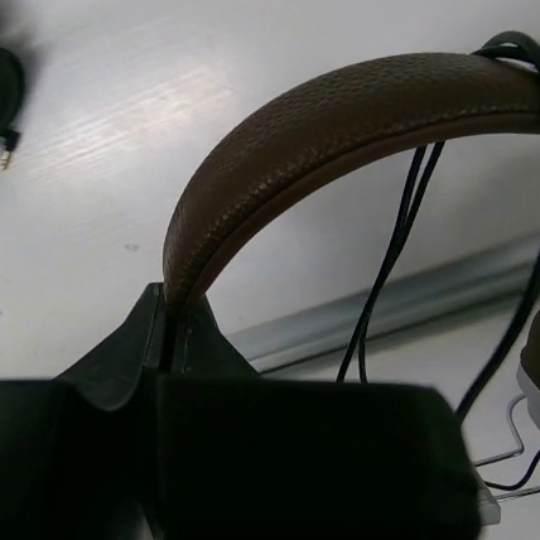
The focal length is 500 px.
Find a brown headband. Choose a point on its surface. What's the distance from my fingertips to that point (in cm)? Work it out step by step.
Where the fingertips would meet: pixel (177, 297), depth ≈ 14.9 cm
Brown headband: pixel (337, 105), depth ≈ 9.7 cm
Ahead = object depth - fingertip depth = 9.7 - 14.9 = -5.2 cm
Right of the fingertips ≈ 3.3 cm
Down from the fingertips ≈ -4.3 cm
Distance = √(ahead² + right² + down²) = √((-5.2)² + 3.3² + (-4.3)²) = 7.5 cm
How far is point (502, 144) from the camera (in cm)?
29.3
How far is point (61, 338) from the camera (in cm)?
36.4
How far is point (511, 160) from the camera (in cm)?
29.4
